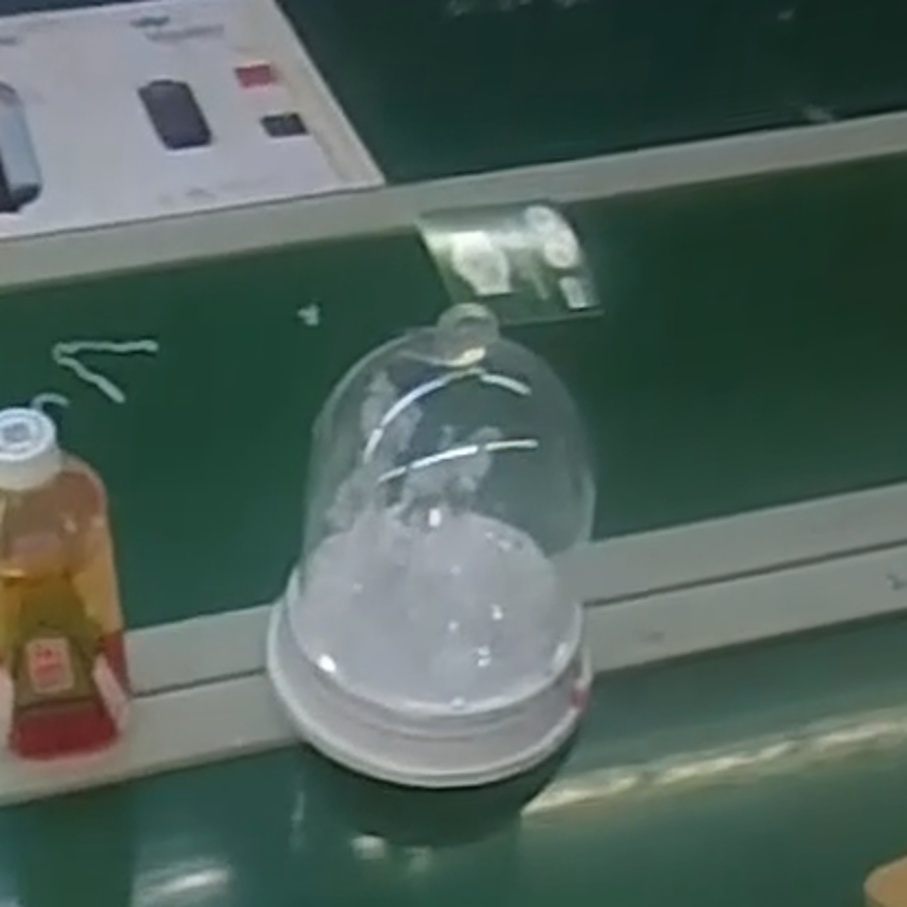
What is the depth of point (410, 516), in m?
0.656
